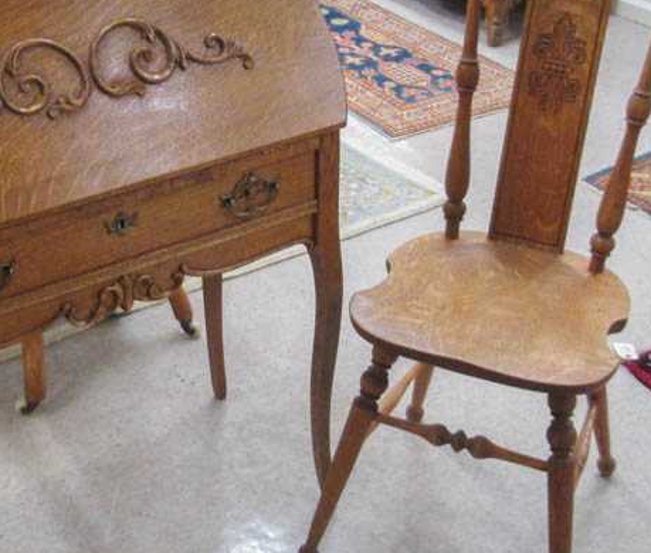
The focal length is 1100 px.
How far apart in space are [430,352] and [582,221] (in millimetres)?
1379

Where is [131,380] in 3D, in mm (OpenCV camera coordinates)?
(-405, 218, 2285)

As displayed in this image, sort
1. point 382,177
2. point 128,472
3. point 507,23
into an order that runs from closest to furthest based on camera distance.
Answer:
1. point 128,472
2. point 382,177
3. point 507,23

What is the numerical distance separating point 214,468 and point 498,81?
1.93 m

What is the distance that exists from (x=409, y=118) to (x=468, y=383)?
1.23 meters

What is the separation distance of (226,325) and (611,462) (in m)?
0.85

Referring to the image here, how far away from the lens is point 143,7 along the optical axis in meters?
1.45

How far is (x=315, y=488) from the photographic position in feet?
6.70

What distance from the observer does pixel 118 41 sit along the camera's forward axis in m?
1.43

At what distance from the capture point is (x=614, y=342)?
2457mm

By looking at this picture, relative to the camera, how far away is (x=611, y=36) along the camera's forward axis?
398cm

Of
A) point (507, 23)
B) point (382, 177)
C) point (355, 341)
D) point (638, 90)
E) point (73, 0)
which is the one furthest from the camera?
point (507, 23)

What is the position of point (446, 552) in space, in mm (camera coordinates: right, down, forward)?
(201, 466, 1929)

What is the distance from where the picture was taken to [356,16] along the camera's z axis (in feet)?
13.3

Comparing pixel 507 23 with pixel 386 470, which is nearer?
pixel 386 470

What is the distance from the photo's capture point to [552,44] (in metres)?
1.80

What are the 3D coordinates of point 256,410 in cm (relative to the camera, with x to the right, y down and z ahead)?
(-14, 27, 222)

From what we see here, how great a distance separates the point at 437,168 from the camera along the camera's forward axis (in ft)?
10.2

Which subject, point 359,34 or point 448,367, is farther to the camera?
point 359,34

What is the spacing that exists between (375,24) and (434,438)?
2.53 m

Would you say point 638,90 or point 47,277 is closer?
point 47,277

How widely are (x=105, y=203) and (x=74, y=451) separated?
813 mm

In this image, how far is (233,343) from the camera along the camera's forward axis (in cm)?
240
